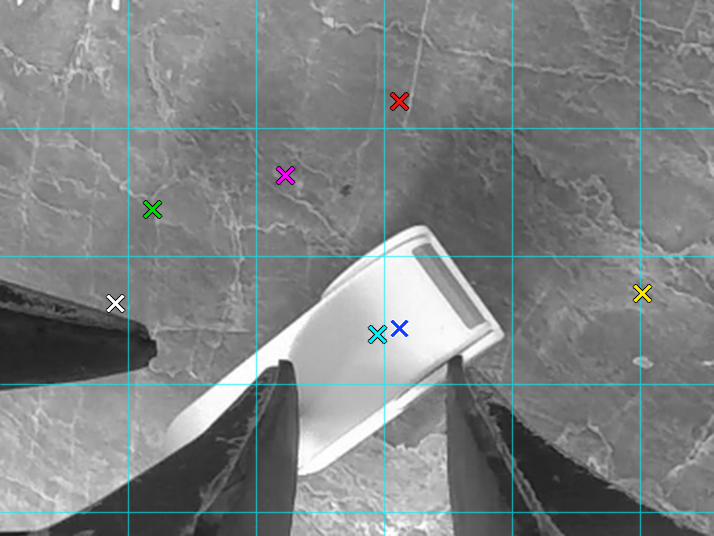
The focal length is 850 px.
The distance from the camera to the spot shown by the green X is 0.208 meters.
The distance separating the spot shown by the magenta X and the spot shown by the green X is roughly 0.039 meters.
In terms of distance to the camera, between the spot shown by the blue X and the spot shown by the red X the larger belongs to the spot shown by the red X.
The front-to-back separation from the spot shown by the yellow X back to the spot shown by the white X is 0.056 meters.
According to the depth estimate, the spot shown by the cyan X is 0.151 meters from the camera.
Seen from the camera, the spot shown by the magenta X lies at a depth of 0.191 meters.
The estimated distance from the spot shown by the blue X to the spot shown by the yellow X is 0.048 meters.
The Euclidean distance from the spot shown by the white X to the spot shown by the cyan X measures 0.092 meters.
